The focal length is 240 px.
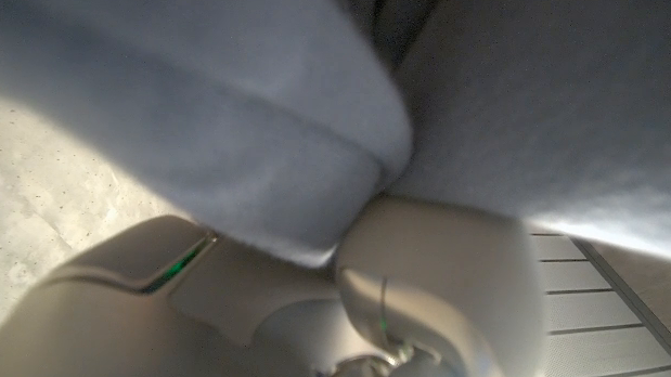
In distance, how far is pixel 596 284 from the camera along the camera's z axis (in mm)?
1665

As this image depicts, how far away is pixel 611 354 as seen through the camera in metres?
1.373

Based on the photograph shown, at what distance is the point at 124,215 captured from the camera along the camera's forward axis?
689 millimetres

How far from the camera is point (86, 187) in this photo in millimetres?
549

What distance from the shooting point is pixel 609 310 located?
1.552 meters

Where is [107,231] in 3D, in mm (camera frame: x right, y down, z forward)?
(-611, 106, 626)

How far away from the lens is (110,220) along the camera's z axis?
633 mm

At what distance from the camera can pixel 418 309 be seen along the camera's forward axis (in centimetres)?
4.9

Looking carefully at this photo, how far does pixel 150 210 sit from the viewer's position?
0.833 metres

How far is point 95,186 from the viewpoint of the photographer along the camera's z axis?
58.1 cm
